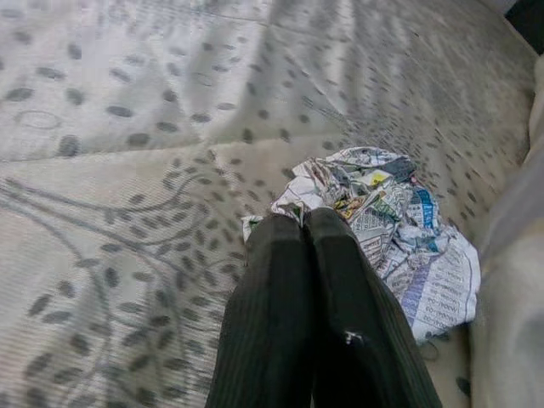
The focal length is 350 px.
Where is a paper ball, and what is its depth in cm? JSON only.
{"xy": [384, 223], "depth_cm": 13.3}
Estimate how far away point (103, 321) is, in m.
0.082
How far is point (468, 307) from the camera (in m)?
0.121
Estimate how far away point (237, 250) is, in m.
0.106
